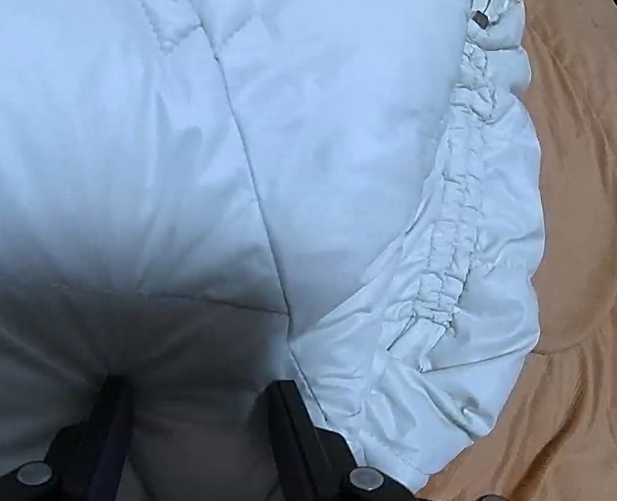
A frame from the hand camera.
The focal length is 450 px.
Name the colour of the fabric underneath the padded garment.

Brownish orange

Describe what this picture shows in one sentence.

A pale, padded garment with a gathered, ruffled edge lies on brown fabric, with two black gripper fingers at the bottom of the view.

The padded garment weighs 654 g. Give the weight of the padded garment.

654 g

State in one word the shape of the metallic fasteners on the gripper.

Round

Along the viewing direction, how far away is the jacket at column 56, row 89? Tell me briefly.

Around 83 millimeters.

